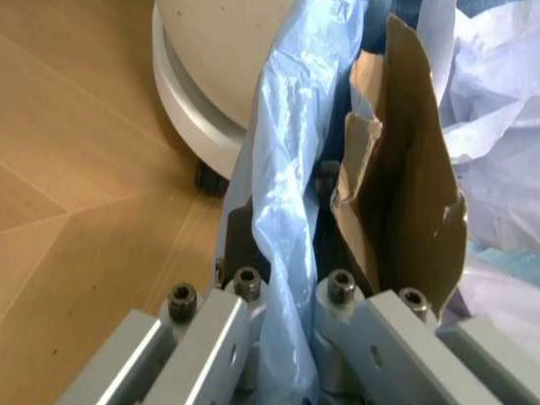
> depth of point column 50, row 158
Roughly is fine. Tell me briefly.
Estimated at 44 cm.
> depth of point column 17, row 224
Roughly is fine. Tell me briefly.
Estimated at 40 cm.
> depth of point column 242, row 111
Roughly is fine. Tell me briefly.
Estimated at 36 cm.
